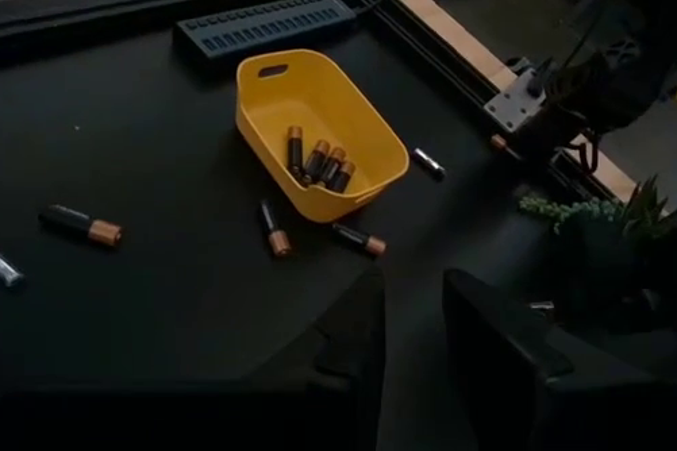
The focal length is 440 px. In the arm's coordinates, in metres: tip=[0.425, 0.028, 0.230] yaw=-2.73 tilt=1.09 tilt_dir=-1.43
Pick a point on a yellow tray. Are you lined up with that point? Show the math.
Yellow tray: at (299, 92)
Where the gripper would land if lowered vertically: (219, 447)
Error right in the image ≈ 0.001 m
Error up in the image ≈ 0.307 m
Image right, in the arm's axes = (cos(yaw), sin(yaw)) = (cos(-2.73), sin(-2.73)) = (-0.916, -0.400)
Image up, in the arm's axes = (-sin(yaw), cos(yaw)) = (0.400, -0.916)
Move = error right * image right + error up * image up = 0.001 * (-0.916, -0.400) + 0.307 * (0.400, -0.916) = (0.122, -0.282) m
New position = tip + move = (0.425, 0.028) + (0.122, -0.282) = (0.547, -0.254) m
Distance to move = sqrt(0.122^2 + (-0.282)^2) = 0.307 m
Lined up (within 0.02 m)? 0.307 >= 0.02, so no
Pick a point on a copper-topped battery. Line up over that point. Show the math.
Copper-topped battery: at (318, 155)
Where the gripper would land if lowered vertically: (219, 447)
Error right in the image ≈ 0.031 m
Error up in the image ≈ 0.242 m
Image right, in the arm's axes = (cos(yaw), sin(yaw)) = (cos(-2.73), sin(-2.73)) = (-0.916, -0.400)
Image up, in the arm's axes = (-sin(yaw), cos(yaw)) = (0.400, -0.916)
Move = error right * image right + error up * image up = 0.031 * (-0.916, -0.400) + 0.242 * (0.400, -0.916) = (0.068, -0.234) m
New position = tip + move = (0.425, 0.028) + (0.068, -0.234) = (0.493, -0.206) m
Distance to move = sqrt(0.068^2 + (-0.234)^2) = 0.244 m
Already lined up (within 0.02 m)? 0.244 >= 0.02, so no
